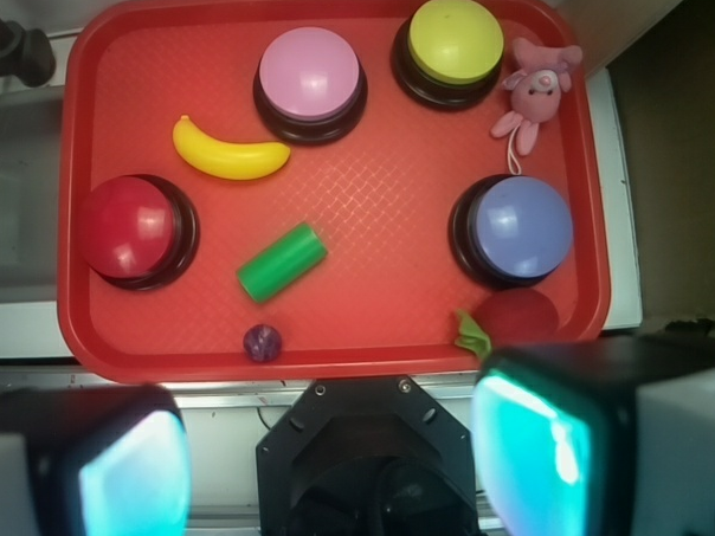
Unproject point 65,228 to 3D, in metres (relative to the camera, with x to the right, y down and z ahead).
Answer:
(-0.213, -0.029, 0.264)

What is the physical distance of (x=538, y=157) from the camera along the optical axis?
1.040 ft

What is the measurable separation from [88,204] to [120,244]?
39 mm

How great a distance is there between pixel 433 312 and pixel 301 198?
133mm

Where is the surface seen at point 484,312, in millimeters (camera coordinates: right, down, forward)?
(89, 31, 277)

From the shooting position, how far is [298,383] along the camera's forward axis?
286 millimetres

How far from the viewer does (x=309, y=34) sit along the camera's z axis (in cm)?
27.5

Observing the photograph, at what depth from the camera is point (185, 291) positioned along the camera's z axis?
0.282 m

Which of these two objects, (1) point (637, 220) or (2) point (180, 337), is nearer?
(2) point (180, 337)

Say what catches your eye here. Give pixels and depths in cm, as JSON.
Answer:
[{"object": "strawberry", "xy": [521, 315], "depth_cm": 26.1}, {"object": "tray", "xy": [382, 191], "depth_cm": 30.3}, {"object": "purple button", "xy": [520, 227], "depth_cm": 26.7}]

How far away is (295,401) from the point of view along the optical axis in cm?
28.5

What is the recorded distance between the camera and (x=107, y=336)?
0.274m

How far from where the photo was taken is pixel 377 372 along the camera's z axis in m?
0.280

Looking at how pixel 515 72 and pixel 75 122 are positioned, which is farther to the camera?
pixel 515 72

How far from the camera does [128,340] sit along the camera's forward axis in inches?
10.83

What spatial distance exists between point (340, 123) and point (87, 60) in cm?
21.0

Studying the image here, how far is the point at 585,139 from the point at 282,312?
0.271m
